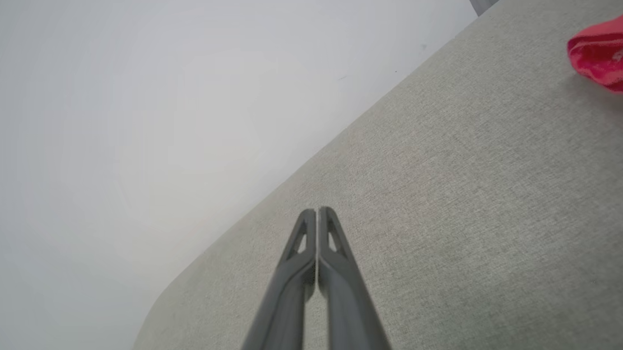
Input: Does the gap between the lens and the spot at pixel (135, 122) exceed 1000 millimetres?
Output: no
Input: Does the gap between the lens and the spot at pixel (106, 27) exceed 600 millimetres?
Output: no
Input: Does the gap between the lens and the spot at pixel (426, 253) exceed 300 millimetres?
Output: no
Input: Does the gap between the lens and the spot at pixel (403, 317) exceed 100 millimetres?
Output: yes
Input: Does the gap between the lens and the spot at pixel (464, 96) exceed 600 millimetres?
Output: no
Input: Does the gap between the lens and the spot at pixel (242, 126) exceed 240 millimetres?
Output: yes
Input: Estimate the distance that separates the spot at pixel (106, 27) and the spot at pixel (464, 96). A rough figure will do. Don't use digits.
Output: four hundred ninety-seven millimetres
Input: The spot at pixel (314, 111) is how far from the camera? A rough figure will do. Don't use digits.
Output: five hundred twenty-seven millimetres
